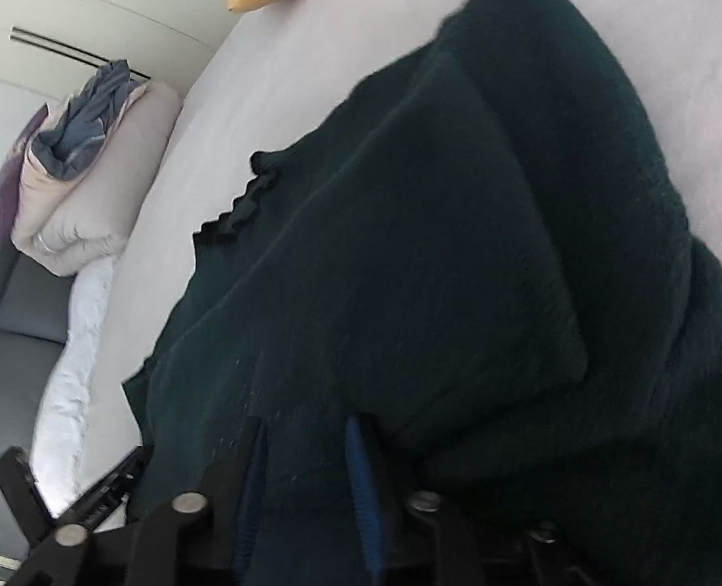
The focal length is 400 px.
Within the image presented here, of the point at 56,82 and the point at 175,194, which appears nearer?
the point at 175,194

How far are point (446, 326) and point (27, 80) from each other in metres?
2.808

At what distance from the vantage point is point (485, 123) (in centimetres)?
10.5

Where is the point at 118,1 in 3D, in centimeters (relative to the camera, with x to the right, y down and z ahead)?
(-118.1, -158.0, 141.0)

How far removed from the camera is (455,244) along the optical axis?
0.348 feet

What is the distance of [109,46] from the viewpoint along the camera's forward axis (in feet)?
5.301

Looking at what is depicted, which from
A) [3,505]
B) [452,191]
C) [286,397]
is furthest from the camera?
[3,505]

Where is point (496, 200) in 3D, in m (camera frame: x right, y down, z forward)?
(0.035, -0.024, 0.099)

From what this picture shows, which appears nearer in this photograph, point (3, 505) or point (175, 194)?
point (175, 194)

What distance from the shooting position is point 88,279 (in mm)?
1071

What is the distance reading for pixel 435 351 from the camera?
0.102m

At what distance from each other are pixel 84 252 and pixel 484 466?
1.370m

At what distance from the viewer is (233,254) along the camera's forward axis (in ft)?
0.886

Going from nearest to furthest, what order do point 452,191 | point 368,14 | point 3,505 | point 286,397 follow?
point 452,191 < point 286,397 < point 368,14 < point 3,505

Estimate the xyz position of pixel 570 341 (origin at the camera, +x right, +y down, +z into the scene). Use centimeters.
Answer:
(4.5, 0.9, 7.7)

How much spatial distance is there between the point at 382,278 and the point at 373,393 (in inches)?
1.36

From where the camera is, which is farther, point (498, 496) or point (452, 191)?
point (452, 191)

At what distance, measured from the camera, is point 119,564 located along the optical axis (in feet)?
0.171

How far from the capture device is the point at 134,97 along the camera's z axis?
106.8 centimetres

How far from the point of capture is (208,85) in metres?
0.885

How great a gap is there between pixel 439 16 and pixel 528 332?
0.732ft

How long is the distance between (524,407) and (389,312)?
0.160 ft

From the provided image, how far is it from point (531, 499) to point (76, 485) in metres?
1.075
